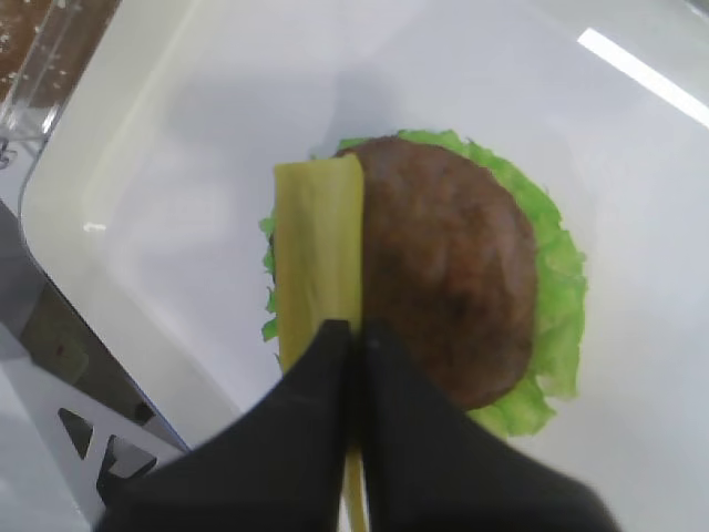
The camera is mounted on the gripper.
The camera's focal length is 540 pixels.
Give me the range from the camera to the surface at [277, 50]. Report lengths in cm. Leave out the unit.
22.6
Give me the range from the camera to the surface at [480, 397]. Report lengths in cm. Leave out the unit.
16.2
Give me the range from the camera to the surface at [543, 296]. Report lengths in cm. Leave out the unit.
16.2
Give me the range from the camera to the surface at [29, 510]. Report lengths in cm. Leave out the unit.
48.0
